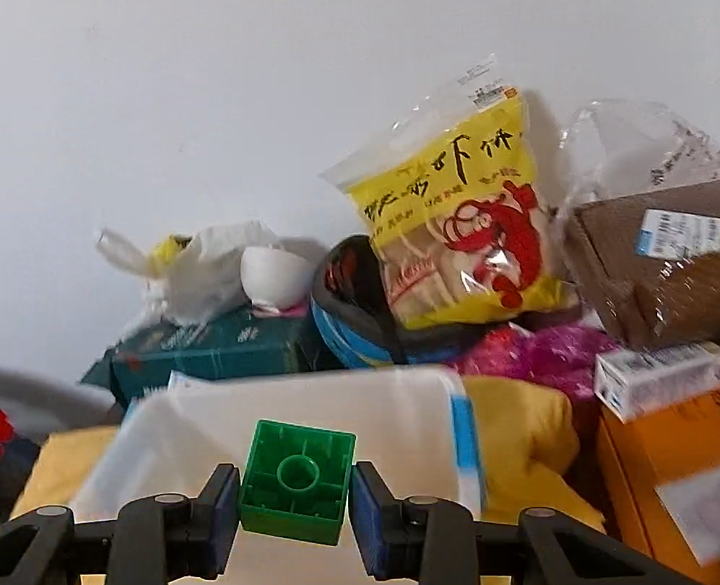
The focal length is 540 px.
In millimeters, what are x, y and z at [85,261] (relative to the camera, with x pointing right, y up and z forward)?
(-449, 61, 806)

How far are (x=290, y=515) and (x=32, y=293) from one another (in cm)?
92.2

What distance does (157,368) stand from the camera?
63.5 cm

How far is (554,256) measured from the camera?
530 millimetres

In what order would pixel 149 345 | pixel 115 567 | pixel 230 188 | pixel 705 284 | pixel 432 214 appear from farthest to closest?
pixel 230 188, pixel 149 345, pixel 432 214, pixel 705 284, pixel 115 567

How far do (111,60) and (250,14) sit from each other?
0.710 ft

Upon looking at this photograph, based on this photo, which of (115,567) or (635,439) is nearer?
(115,567)

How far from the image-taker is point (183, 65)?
0.66 metres

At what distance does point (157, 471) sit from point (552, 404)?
1.100 feet

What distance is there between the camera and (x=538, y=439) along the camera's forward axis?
401 millimetres

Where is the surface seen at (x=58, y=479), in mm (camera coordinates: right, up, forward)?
(-330, -201, 499)

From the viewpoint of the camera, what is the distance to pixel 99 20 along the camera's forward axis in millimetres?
641

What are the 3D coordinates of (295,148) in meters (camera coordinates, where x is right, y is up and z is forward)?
(-0.083, 0.194, 0.700)

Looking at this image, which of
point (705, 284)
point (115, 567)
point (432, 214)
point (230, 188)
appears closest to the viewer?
point (115, 567)

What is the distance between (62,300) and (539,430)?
31.54 inches

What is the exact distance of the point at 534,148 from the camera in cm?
59.3

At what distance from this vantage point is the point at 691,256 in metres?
0.39

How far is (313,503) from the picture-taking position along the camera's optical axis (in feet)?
0.40

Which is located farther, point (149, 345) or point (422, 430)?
point (149, 345)

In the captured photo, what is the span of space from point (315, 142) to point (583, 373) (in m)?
0.44

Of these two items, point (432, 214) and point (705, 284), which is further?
point (432, 214)

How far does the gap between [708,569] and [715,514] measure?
0.04 m

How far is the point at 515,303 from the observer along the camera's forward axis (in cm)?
53.2
